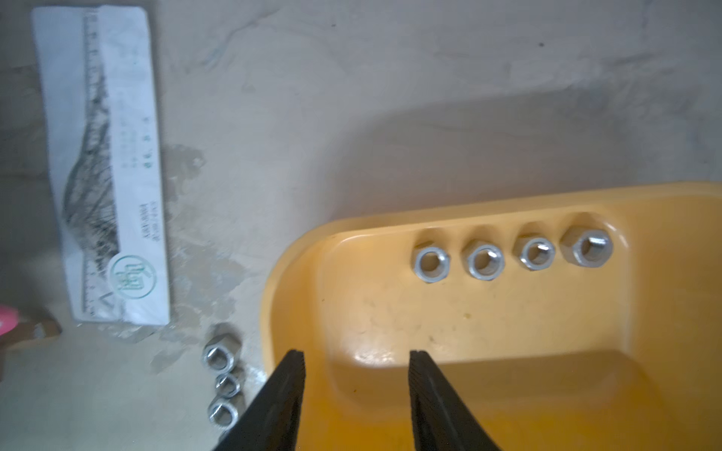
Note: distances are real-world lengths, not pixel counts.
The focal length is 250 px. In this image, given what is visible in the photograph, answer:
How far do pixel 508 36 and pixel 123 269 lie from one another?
315 millimetres

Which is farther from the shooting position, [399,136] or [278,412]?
[399,136]

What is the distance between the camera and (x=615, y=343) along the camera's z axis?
0.182 meters

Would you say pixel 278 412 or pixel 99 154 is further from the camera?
pixel 99 154

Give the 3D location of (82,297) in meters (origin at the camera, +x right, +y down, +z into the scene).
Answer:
(-0.216, 0.054, 0.200)

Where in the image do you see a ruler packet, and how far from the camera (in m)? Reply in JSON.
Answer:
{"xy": [113, 168], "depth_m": 0.183}

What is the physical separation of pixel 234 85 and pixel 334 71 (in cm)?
7.2

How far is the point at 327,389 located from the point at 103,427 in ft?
0.670

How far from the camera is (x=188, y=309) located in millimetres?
202

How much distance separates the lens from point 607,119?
6.64 inches

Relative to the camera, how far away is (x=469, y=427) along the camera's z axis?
2.42 inches

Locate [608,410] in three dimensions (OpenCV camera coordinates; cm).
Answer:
(17.8, 12.3, 17.9)

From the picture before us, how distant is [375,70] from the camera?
17.4cm

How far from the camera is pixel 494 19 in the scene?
0.166 m

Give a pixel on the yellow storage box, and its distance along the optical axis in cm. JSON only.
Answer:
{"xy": [469, 312], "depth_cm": 18.6}

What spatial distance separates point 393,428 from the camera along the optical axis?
0.188m

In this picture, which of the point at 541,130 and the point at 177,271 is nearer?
the point at 541,130

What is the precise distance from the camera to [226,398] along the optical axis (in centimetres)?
20.4

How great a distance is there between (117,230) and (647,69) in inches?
15.02
